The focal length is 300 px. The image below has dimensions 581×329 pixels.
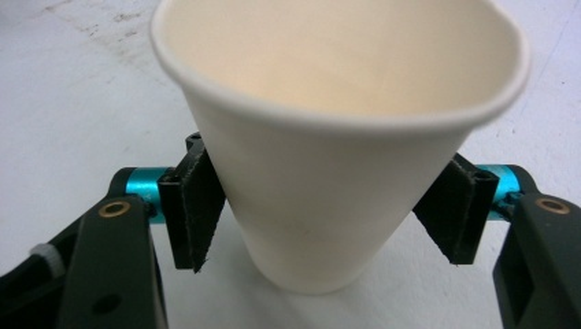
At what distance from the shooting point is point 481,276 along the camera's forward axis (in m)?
0.116

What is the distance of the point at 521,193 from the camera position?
0.076 meters

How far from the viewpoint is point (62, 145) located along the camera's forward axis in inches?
6.27

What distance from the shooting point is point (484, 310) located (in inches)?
4.26

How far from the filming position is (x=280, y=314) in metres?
0.108

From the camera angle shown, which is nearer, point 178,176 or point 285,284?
point 178,176

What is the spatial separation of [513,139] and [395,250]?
0.325 ft

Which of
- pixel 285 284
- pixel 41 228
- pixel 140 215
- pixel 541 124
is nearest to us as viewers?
pixel 140 215

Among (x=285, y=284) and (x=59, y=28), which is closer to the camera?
(x=285, y=284)

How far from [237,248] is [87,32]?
0.226 metres

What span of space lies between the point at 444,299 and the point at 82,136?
0.629 ft

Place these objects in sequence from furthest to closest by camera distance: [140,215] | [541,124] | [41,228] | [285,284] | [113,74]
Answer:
[113,74] > [541,124] > [41,228] > [285,284] > [140,215]

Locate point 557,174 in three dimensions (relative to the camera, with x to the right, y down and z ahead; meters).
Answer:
(0.131, 0.005, 0.145)

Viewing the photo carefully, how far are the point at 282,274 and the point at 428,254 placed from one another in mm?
66

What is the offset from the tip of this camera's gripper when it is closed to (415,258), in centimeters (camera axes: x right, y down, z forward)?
(4.2, 3.2, 0.8)

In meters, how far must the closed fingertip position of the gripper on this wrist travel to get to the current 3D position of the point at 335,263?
0.039

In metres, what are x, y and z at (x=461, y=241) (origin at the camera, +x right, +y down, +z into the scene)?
(0.045, 0.021, 0.079)

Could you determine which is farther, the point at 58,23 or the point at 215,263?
the point at 58,23

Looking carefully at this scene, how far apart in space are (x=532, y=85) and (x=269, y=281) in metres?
0.202

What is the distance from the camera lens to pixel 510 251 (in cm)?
6.9

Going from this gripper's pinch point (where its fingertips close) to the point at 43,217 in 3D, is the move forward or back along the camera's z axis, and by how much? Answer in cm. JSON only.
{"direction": "forward", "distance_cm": 2.0}

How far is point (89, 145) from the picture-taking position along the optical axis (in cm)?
15.9

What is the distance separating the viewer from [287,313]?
0.355 feet

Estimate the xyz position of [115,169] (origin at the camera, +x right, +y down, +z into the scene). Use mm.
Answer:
(-88, 3, 149)

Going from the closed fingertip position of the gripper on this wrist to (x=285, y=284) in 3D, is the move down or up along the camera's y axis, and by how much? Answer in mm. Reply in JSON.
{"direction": "down", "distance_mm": 37}

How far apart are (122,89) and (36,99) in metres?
0.052

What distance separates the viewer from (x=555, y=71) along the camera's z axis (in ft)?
0.645
